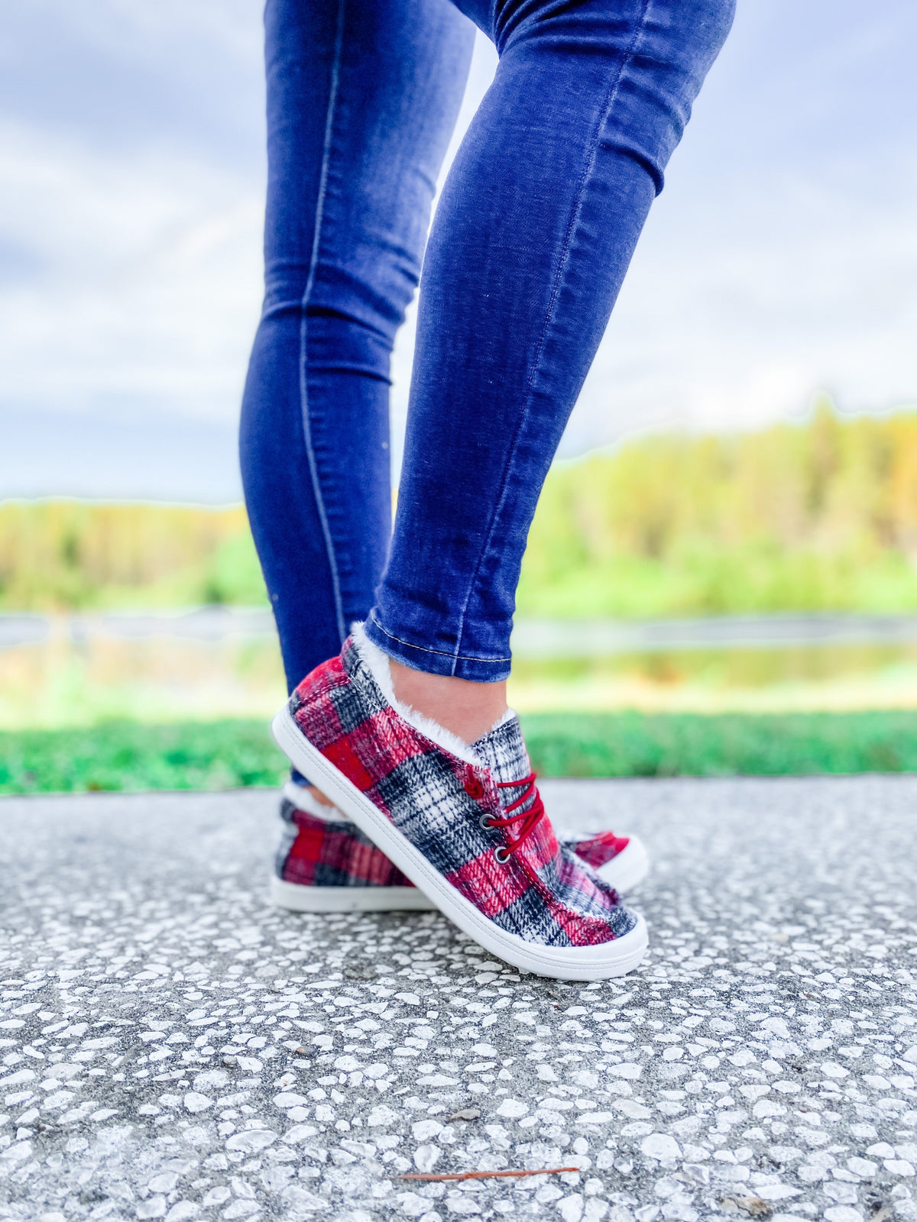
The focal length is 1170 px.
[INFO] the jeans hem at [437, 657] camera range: 0.640 m
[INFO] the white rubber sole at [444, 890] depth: 0.661 m
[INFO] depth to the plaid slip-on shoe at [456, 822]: 0.655 m
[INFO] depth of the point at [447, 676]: 0.644 m
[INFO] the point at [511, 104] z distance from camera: 0.613 m
